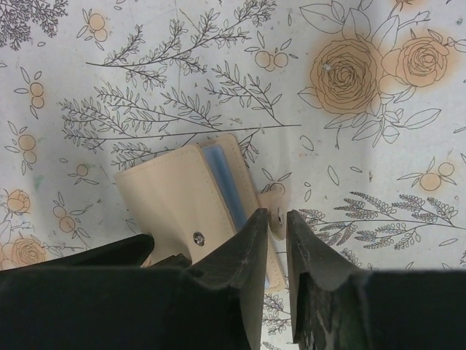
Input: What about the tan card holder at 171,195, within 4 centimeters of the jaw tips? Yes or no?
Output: No
